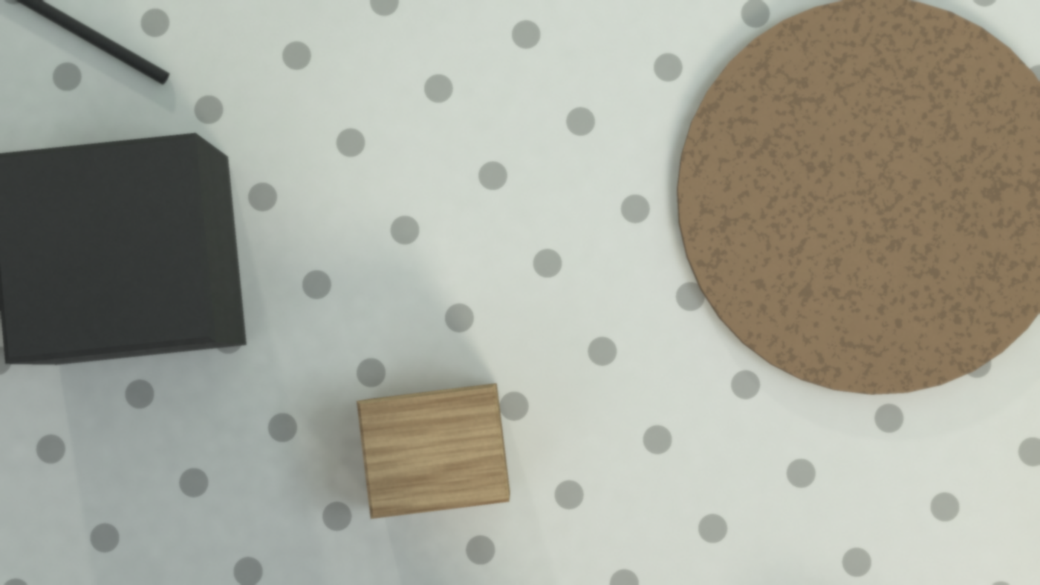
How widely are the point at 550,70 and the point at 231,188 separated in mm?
75

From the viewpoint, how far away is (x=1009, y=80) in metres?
0.390

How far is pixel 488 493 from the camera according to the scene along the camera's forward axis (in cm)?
36.0

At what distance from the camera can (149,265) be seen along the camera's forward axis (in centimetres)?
35.0

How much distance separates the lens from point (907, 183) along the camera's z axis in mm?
389

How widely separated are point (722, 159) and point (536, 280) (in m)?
0.048

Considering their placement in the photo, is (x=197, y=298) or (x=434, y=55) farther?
(x=434, y=55)

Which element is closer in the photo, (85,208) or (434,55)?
(85,208)

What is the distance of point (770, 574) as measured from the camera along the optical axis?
0.389 meters

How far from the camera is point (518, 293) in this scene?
0.392 metres

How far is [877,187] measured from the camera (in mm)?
389

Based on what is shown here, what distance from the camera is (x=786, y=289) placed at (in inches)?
15.26

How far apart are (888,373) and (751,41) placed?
78 millimetres

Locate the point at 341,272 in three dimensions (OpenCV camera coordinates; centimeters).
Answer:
(-3.9, -0.4, 39.2)

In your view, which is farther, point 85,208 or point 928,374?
point 928,374

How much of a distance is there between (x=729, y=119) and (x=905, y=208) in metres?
0.043

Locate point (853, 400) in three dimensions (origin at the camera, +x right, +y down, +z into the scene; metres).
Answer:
(0.073, 0.024, 0.391)

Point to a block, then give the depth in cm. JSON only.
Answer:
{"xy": [117, 251], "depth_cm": 35.1}
